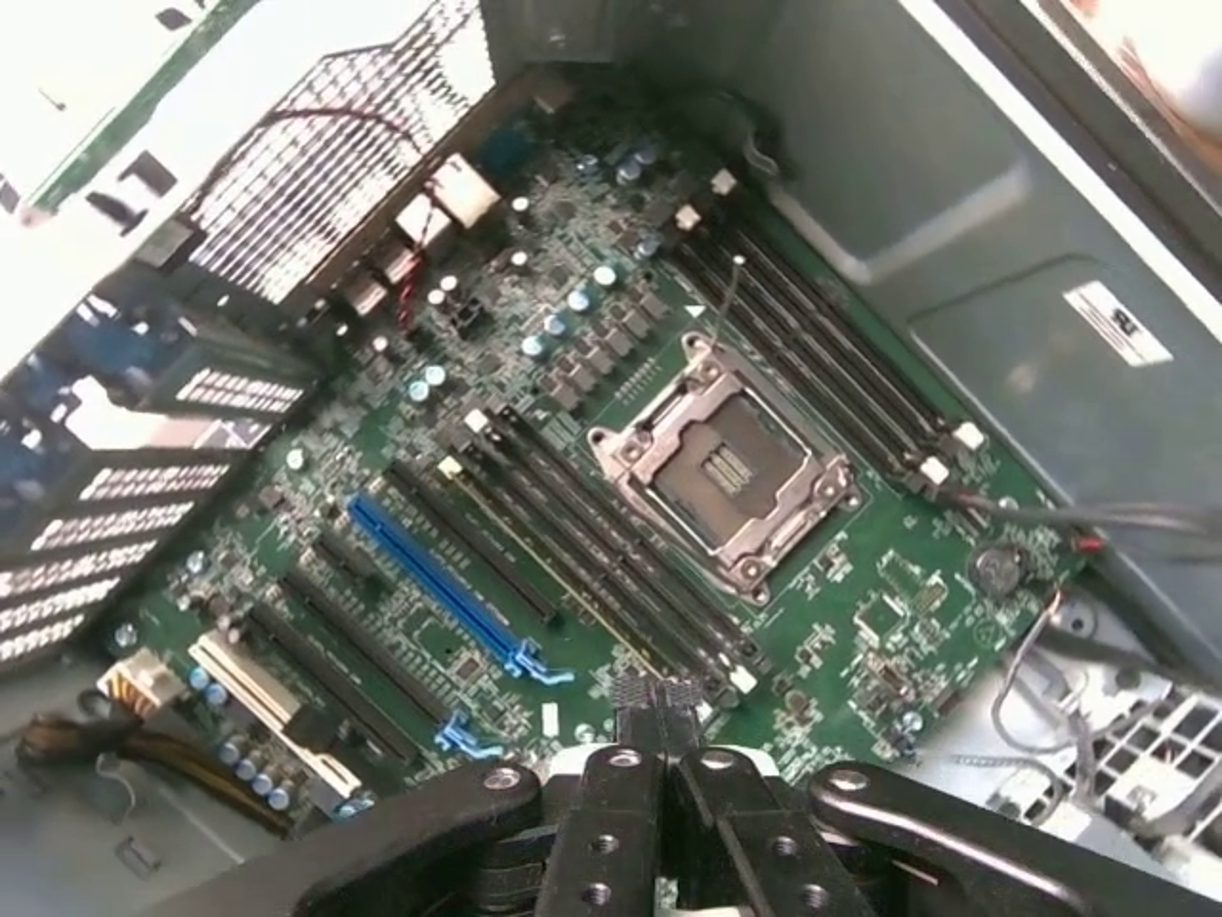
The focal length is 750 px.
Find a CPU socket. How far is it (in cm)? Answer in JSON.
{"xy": [718, 463], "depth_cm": 31.5}
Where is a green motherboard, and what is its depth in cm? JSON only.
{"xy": [524, 507], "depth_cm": 31.0}
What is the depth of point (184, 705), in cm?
30.7
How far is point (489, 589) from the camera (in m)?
0.31
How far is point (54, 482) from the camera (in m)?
0.20
